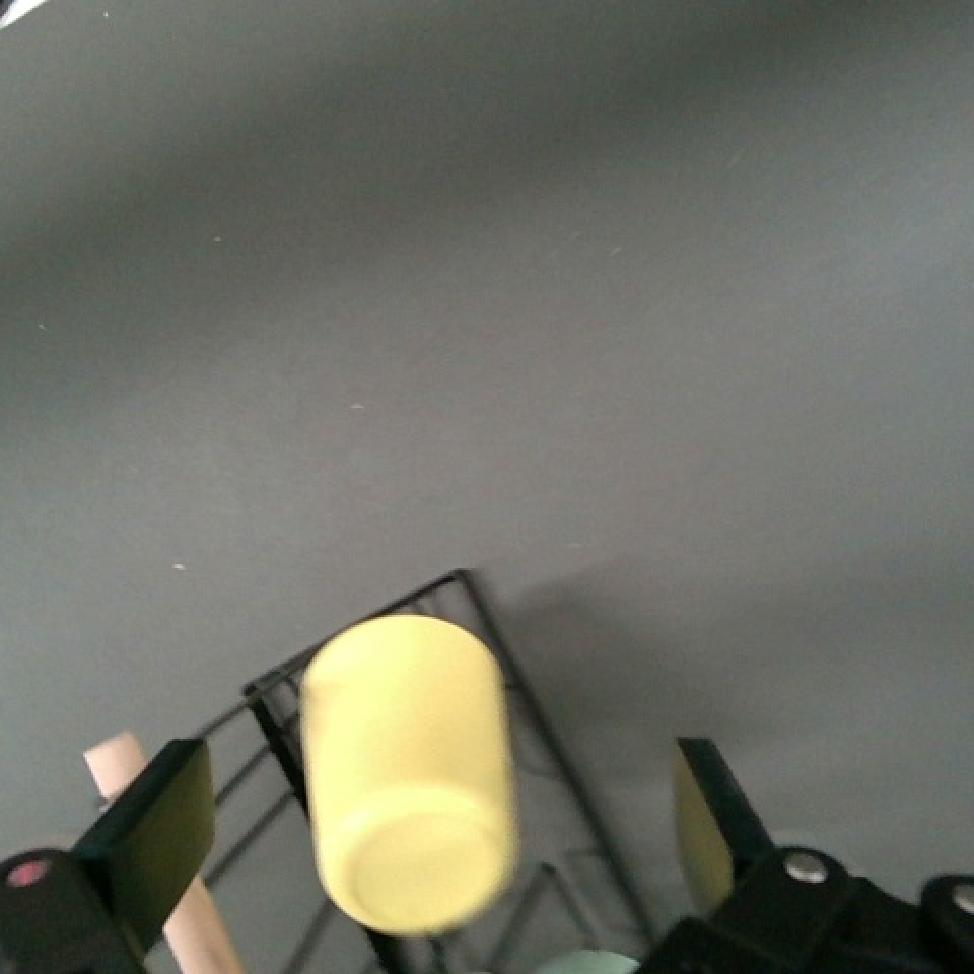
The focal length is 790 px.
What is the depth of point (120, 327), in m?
0.402
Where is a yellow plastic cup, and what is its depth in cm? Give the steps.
Pixel: (402, 699)
Edge pixels: (395, 615), (422, 933)
Span in pixels = √((422 − 395)² + (933 − 615)²) = 319 px
Physical span ≈ 9.7 cm
Distance from the camera = focal length × physical span / span in pixels = 790 × 9.7 / 319 = 24.0 cm
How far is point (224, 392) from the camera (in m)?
0.393
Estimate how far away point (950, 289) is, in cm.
31.9
